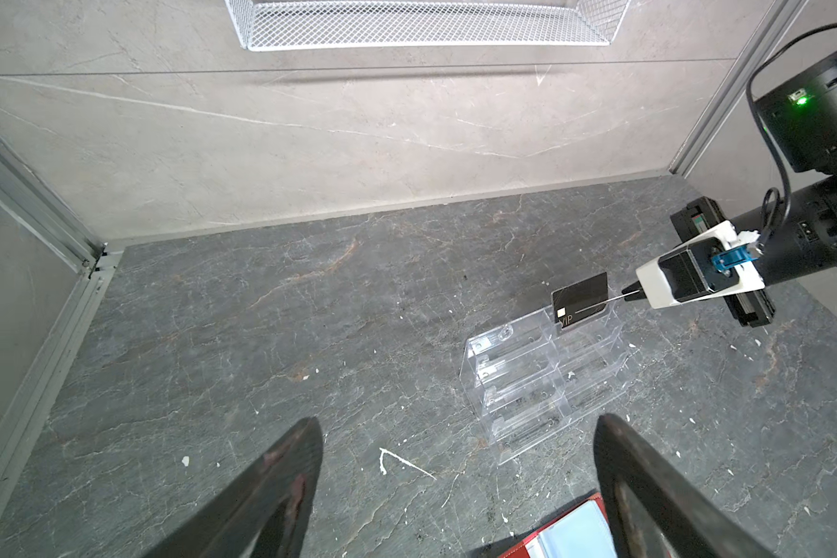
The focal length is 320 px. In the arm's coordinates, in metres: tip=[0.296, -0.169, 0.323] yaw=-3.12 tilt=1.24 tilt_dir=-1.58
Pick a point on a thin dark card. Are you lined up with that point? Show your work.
Thin dark card: at (577, 300)
Where the gripper would land if it went straight down: (433, 547)
Offset right in the image: about 0.162 m
Offset up in the image: about 0.206 m
Image right, in the arm's axes = (cos(yaw), sin(yaw)) = (cos(-3.12), sin(-3.12)) = (-1.000, -0.022)
Image up, in the arm's axes = (-sin(yaw), cos(yaw)) = (0.022, -1.000)
Move = offset right * image right + offset up * image up = 0.162 * (-1.000, -0.022) + 0.206 * (0.022, -1.000) = (-0.157, -0.210) m
Goal = tip + move = (0.296, -0.169) + (-0.157, -0.210) = (0.139, -0.379) m
Length of the move = sqrt((-0.157)^2 + (-0.210)^2) = 0.262 m
Lined up (within 0.02 m)? 0.262 >= 0.02, so no
